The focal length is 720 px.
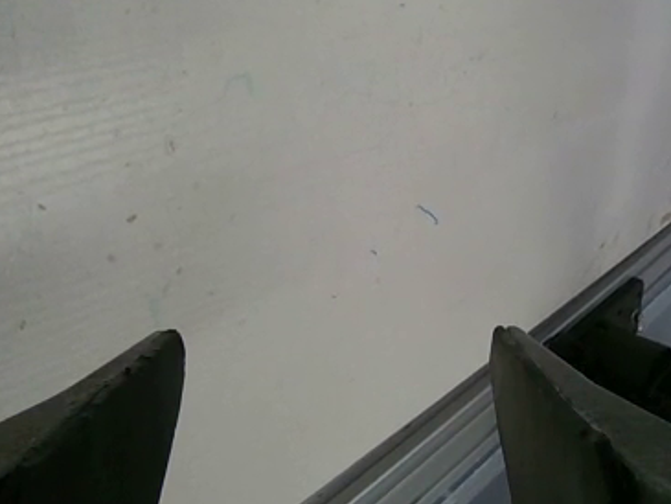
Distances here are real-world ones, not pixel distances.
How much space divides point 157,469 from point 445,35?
280 millimetres

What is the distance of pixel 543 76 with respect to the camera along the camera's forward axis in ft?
1.426

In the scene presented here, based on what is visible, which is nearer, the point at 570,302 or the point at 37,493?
the point at 37,493

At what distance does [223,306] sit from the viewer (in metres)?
0.303

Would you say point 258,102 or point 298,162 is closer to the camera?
point 258,102

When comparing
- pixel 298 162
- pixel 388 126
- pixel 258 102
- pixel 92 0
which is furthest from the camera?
pixel 388 126

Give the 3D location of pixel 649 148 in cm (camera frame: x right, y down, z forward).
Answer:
(27.2, -9.0, 59.9)

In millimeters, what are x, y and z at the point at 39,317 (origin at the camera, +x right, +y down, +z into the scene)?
(-98, 21, 245)

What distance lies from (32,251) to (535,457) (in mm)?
182

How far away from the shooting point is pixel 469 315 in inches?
18.01

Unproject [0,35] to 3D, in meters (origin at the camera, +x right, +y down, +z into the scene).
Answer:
(-0.097, -0.063, 0.209)

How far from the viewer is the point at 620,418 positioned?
0.308ft

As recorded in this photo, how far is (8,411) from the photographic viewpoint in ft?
0.813

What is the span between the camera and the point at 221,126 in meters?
0.274

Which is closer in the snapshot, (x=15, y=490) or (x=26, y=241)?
(x=15, y=490)

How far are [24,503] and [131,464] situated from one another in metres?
0.036

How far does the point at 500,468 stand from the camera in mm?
547

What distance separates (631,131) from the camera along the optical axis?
562mm

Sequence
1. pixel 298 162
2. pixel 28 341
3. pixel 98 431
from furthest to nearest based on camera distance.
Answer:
pixel 298 162, pixel 28 341, pixel 98 431

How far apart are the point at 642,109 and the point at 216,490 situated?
1.449 feet

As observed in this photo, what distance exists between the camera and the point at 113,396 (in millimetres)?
110

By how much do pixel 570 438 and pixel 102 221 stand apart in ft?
0.643

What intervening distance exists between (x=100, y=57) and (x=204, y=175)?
6.1 cm
